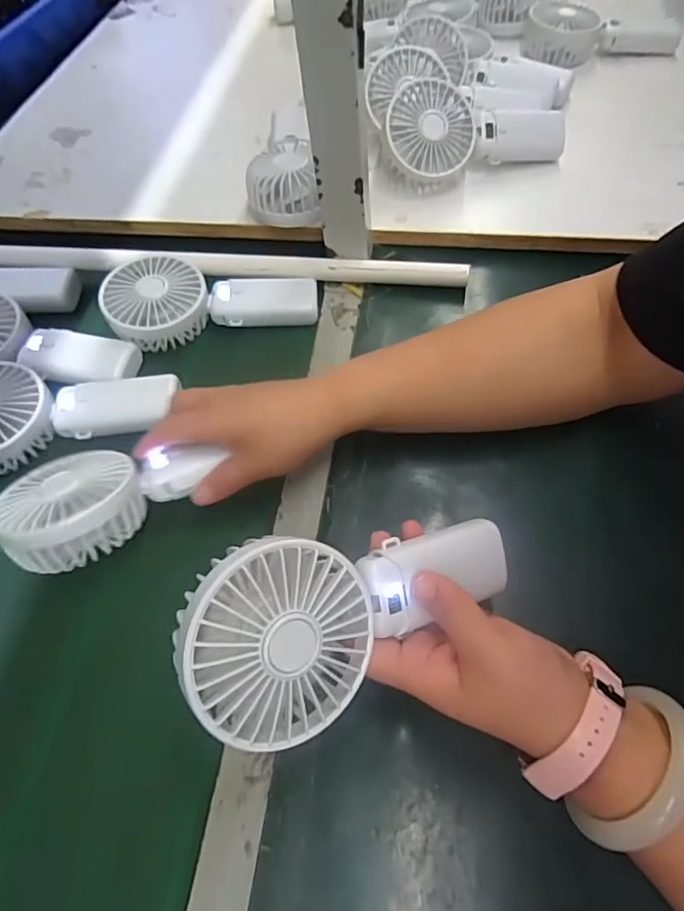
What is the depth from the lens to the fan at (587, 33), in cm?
66.8
